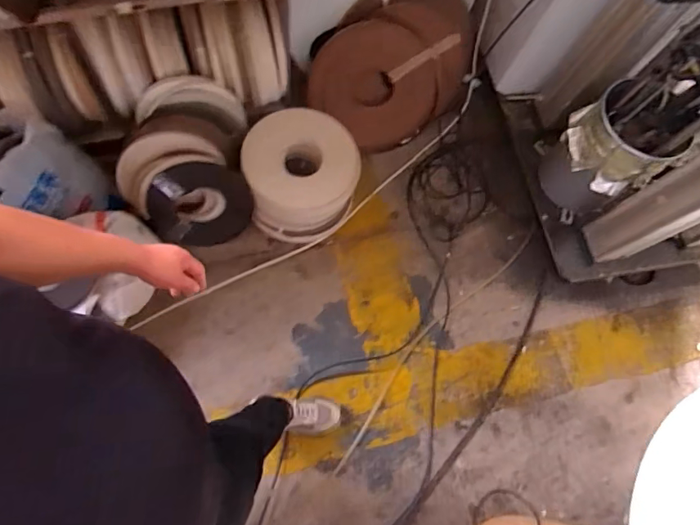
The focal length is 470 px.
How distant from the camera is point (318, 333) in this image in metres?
1.540

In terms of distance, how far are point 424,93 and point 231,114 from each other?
704 mm

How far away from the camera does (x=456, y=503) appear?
57.08 inches

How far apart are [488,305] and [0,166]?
5.042 feet

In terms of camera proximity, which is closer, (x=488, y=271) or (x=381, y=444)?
(x=381, y=444)

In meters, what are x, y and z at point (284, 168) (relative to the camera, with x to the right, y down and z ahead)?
(-0.213, -0.305, 1.513)

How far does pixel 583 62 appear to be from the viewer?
5.010 feet

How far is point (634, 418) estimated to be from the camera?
5.175ft

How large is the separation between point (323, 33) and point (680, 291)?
1541 mm

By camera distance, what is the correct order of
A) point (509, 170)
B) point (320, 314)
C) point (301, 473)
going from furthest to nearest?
point (509, 170), point (320, 314), point (301, 473)

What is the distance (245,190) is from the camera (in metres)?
1.494

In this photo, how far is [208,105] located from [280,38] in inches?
11.61

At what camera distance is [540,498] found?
146.4 centimetres

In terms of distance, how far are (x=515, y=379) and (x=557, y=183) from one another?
2.283ft

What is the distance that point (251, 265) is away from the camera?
1599mm

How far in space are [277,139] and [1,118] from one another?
0.783 metres

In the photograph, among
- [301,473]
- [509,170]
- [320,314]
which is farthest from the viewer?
[509,170]

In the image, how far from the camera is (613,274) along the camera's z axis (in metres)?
1.604

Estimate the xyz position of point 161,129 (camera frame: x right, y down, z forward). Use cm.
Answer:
(-56.2, -39.6, 136.6)

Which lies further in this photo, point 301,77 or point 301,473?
point 301,77

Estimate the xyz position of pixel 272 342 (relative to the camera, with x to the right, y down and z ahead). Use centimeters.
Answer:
(-25.3, 25.9, 150.8)

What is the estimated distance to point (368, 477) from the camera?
1401 millimetres

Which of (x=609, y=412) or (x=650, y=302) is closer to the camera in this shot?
(x=609, y=412)
